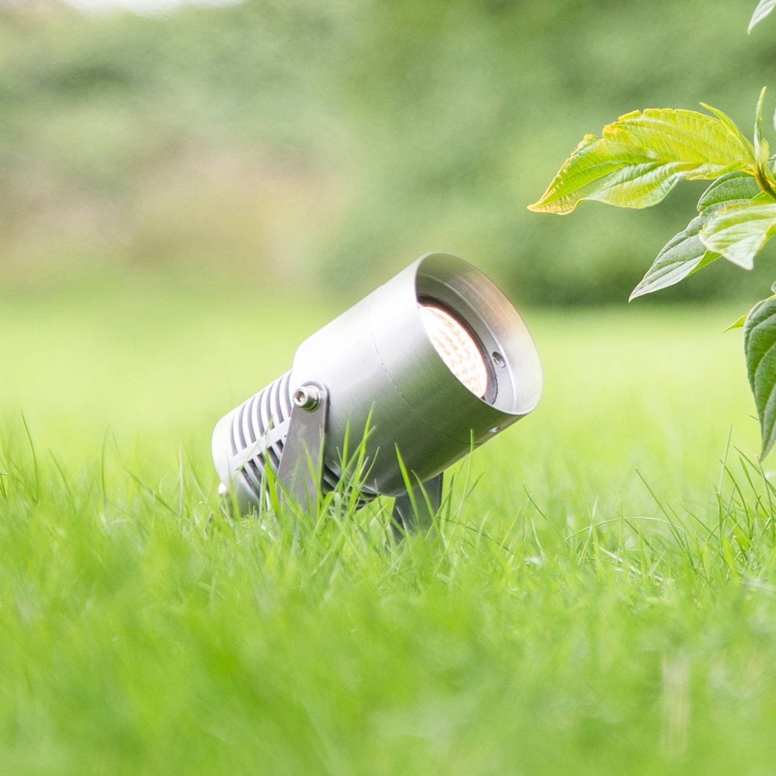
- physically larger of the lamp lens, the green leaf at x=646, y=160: the green leaf
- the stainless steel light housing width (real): 87 mm
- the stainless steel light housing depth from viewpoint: 572 mm
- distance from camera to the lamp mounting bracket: 588 mm
